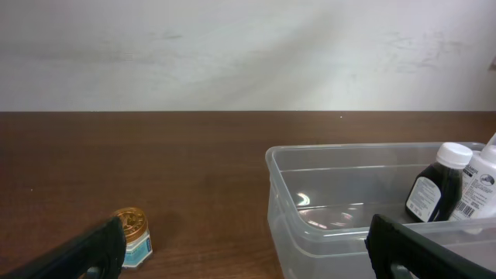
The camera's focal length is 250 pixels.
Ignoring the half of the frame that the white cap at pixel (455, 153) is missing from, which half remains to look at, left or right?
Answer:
right
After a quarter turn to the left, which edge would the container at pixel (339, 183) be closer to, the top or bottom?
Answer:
top
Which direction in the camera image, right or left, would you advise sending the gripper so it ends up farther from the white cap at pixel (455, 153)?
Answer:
left
